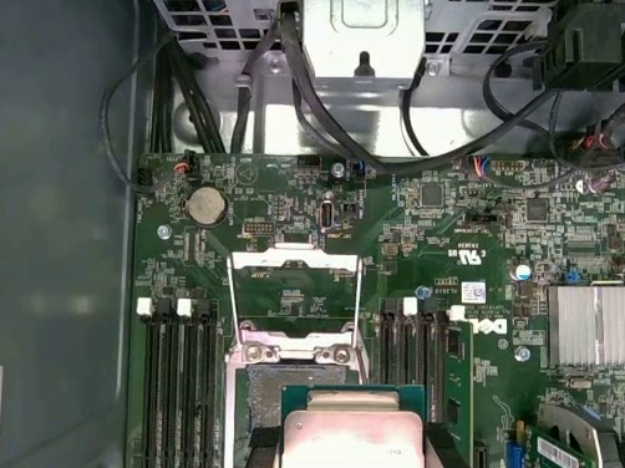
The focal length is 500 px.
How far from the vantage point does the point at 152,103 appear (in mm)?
296

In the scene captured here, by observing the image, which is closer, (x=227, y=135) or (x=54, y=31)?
(x=54, y=31)

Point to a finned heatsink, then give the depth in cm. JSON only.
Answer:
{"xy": [596, 325], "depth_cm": 25.1}

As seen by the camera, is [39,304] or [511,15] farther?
[511,15]

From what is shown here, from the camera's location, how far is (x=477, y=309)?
264 millimetres

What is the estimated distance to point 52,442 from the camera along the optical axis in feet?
0.641

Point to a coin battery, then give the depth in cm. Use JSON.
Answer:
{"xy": [204, 202], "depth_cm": 26.8}

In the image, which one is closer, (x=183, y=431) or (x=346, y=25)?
(x=346, y=25)

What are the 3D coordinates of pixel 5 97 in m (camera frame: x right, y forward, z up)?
(-0.103, 0.168, 0.046)

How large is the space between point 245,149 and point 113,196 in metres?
0.078

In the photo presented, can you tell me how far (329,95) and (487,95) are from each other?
0.291 ft

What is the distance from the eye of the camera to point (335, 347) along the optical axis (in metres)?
0.258

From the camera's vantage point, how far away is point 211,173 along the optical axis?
0.903 feet

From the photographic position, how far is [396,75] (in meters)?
0.194

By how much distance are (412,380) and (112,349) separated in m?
0.155

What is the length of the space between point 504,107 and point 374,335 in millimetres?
155

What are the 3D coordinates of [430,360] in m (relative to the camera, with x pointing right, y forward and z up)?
(0.062, 0.257, -0.066)

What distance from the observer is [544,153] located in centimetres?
28.2

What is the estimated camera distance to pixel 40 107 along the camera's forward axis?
0.188 m
